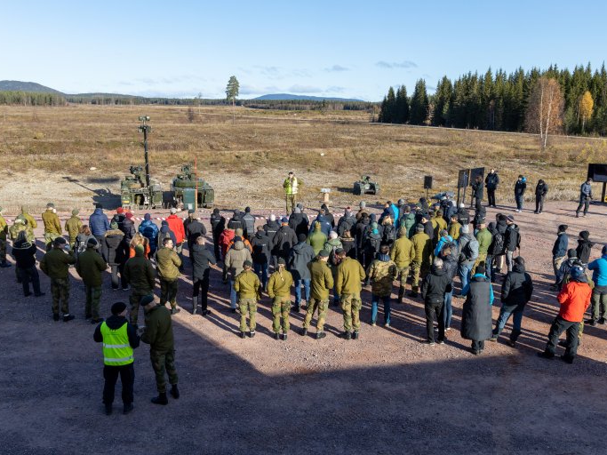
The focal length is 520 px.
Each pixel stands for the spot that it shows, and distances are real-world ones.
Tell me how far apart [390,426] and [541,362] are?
11.1ft

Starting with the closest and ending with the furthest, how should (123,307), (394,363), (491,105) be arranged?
(123,307) → (394,363) → (491,105)

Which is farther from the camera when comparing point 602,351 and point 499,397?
point 602,351

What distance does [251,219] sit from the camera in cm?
1340

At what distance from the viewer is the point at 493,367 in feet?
28.2

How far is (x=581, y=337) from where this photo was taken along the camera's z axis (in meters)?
9.73

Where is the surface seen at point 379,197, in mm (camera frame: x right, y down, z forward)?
(4063, -1604, 28125)

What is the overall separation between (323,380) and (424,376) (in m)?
1.62

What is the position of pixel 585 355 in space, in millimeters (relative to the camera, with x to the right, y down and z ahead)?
(4844, 2194, 9060)

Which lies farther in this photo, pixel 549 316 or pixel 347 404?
pixel 549 316

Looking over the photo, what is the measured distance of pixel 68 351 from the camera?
8853 millimetres

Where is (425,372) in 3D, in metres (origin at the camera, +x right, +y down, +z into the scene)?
(1.95, 2.33, 8.40)

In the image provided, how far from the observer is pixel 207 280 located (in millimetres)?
10383

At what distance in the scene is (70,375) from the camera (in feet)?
26.4

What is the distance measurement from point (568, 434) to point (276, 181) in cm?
2703

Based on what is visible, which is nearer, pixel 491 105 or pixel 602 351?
pixel 602 351

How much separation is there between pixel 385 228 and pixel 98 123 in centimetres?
6557

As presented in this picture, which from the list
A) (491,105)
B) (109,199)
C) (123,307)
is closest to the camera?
(123,307)

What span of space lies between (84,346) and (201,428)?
343 cm

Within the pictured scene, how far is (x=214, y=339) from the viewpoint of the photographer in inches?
371

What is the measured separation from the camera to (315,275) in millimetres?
9218

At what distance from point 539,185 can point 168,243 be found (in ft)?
54.6

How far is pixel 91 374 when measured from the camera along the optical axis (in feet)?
26.6
